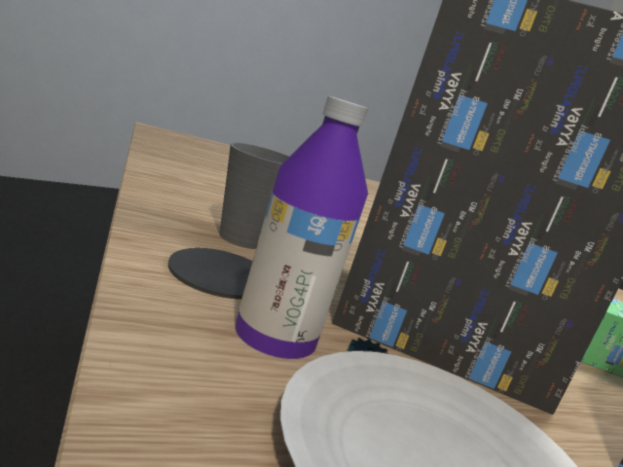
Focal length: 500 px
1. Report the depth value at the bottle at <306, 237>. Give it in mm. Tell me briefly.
Maybe 343 mm.
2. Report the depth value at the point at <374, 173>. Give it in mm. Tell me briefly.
Maybe 3651 mm.
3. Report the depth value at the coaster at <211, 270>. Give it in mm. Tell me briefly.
Maybe 472 mm.
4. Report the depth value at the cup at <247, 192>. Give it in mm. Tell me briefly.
Maybe 543 mm.
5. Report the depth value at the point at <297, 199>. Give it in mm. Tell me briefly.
Maybe 340 mm.
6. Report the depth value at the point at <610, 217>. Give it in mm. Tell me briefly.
Maybe 370 mm.
